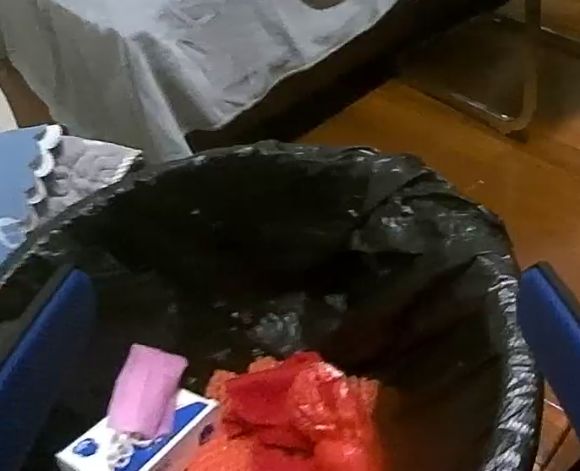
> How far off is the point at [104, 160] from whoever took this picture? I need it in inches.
21.1
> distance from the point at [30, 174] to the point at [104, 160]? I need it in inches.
4.0
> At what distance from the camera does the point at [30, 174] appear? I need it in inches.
17.6
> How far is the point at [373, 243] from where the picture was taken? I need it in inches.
12.1
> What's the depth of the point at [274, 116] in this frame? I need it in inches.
44.2
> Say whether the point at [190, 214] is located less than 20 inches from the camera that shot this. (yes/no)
Yes
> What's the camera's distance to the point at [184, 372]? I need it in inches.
15.0
